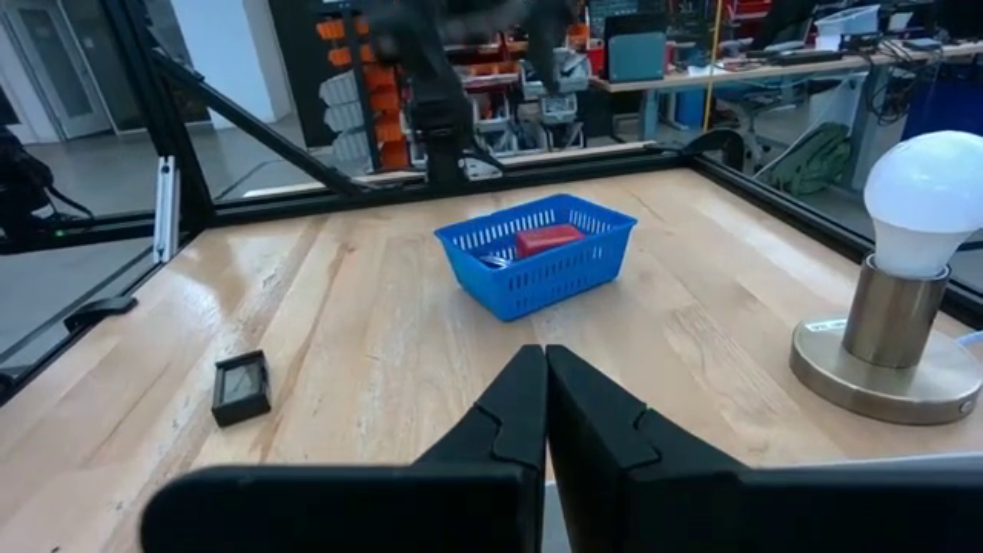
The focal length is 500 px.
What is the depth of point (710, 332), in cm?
37.6
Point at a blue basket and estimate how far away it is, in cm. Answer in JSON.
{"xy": [547, 277], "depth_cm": 41.0}
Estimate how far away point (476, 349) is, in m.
0.385
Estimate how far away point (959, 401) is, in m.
0.272
